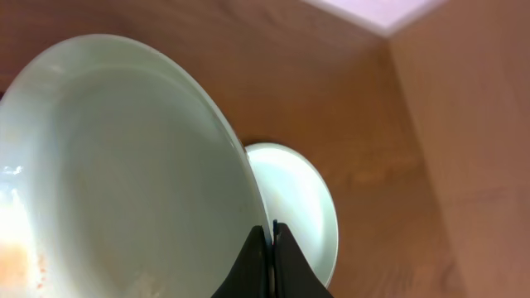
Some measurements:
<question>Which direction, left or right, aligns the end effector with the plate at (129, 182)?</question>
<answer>left</answer>
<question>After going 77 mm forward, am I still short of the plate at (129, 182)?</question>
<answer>no</answer>
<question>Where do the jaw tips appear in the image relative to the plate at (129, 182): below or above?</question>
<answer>below</answer>
